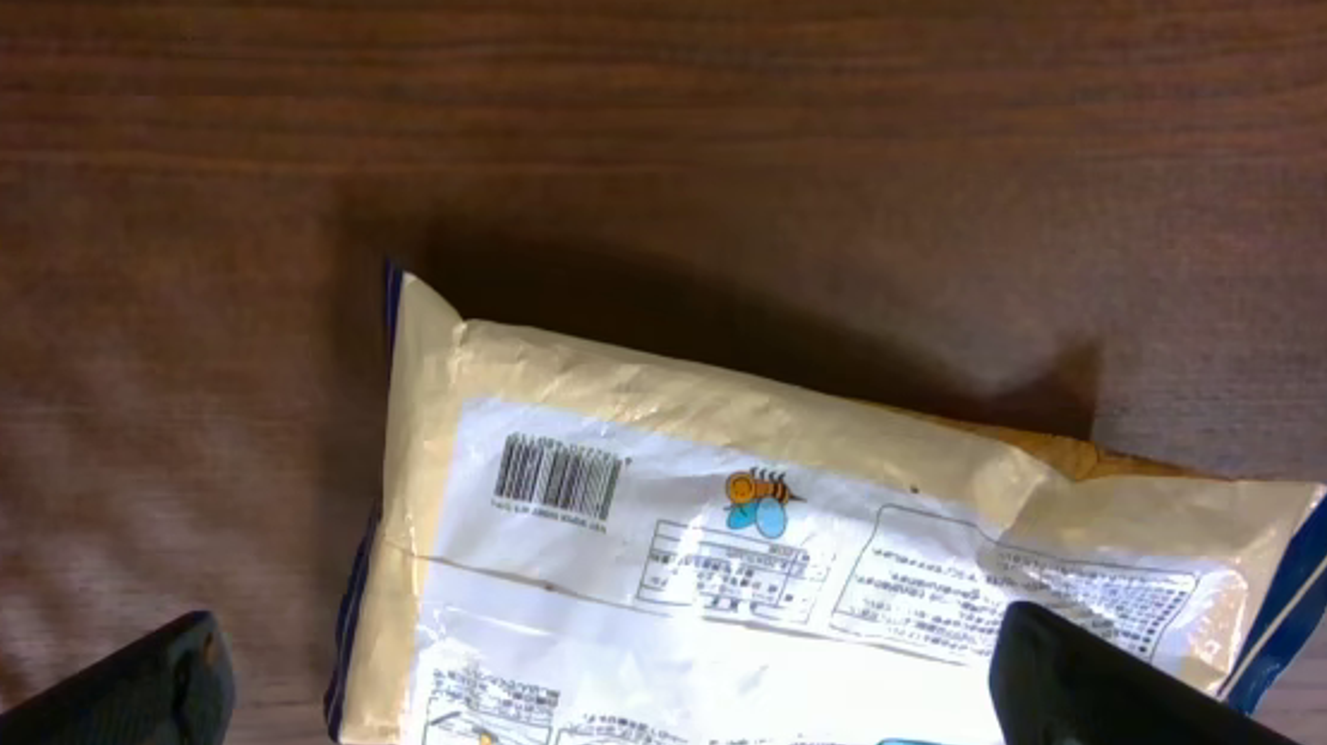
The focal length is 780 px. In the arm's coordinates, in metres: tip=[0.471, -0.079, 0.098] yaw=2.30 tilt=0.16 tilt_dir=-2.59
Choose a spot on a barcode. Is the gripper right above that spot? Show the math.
Barcode: pixel (559, 477)
Going straight down, the gripper lands at: (605, 437)
Gap right in the picture: about -0.009 m
Gap up in the picture: about -0.009 m
Picture right, in the arm's axes = (cos(yaw), sin(yaw)) = (cos(2.30), sin(2.30)) = (-0.666, 0.746)
Picture up, in the arm's axes = (-sin(yaw), cos(yaw)) = (-0.746, -0.666)
Move = gap right * picture right + gap up * picture up = -0.009 * (-0.666, 0.746) + (-0.009) * (-0.746, -0.666) = (0.013, -0.001) m
New position = tip + move = (0.471, -0.079) + (0.013, -0.001) = (0.484, -0.080) m
Length of the move = sqrt(0.013^2 + (-0.001)^2) = 0.013 m
Lined up (within 0.02 m)? 0.013 < 0.02, so yes
